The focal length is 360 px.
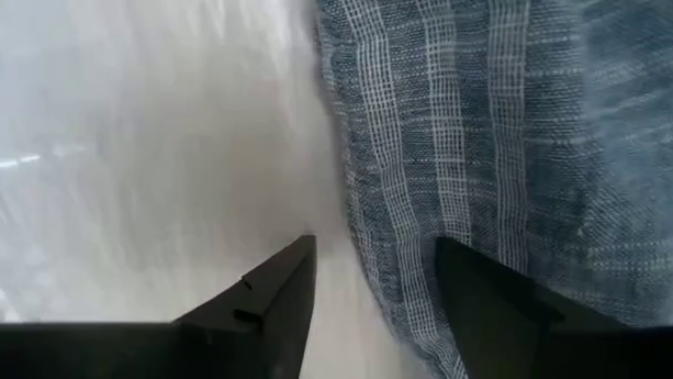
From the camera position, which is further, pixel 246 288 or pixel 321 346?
pixel 321 346

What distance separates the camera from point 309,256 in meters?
0.091

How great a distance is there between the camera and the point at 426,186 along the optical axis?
98 mm

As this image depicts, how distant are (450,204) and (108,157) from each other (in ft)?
0.293

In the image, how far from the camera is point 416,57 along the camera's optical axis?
89 millimetres

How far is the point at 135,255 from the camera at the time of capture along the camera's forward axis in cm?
9.5

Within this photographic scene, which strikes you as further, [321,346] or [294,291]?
[321,346]

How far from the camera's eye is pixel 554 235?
9.0 centimetres

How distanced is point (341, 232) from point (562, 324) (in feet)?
0.190

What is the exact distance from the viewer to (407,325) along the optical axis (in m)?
0.108

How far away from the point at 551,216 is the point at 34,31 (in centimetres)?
12.8

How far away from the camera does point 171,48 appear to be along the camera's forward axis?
84 mm

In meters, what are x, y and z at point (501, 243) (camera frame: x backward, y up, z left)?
(-0.097, -0.015, -0.045)

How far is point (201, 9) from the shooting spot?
0.083m

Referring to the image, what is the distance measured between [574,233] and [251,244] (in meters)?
0.083

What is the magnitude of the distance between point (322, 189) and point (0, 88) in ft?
0.253

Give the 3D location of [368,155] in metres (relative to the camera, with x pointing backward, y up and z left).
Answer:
(-0.095, 0.009, -0.008)

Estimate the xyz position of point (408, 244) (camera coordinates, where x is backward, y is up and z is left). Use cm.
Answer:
(-10.2, -1.6, -2.1)

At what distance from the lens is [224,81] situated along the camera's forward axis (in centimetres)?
8.7

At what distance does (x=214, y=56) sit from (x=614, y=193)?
101 mm
